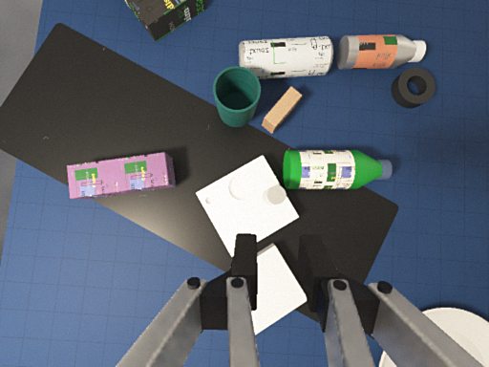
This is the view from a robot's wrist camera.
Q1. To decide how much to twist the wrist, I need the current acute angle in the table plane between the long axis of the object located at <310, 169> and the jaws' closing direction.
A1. 1°

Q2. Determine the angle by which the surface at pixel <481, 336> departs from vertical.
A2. 72°

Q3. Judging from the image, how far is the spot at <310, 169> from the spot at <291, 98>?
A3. 4.3 inches

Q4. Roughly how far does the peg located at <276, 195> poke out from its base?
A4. 2.2 inches

